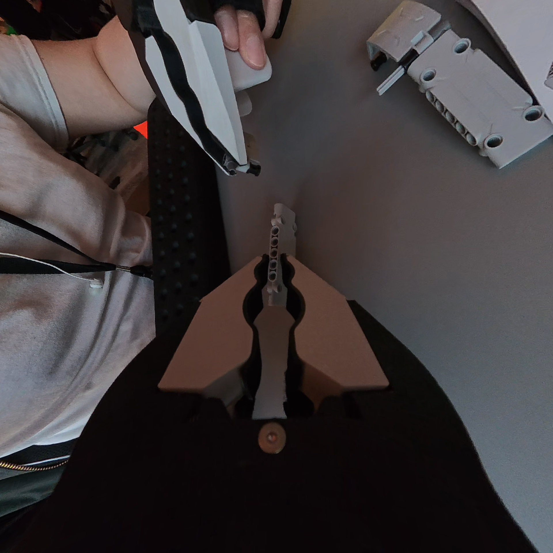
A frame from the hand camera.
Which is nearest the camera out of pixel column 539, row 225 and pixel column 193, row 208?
pixel column 539, row 225
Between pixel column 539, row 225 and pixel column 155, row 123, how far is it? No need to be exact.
roughly 15 inches
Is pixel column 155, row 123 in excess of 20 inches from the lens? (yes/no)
no
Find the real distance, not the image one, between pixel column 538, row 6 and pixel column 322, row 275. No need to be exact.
roughly 7 inches
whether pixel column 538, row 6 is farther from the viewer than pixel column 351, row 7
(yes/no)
no
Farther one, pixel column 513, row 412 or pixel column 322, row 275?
pixel column 322, row 275
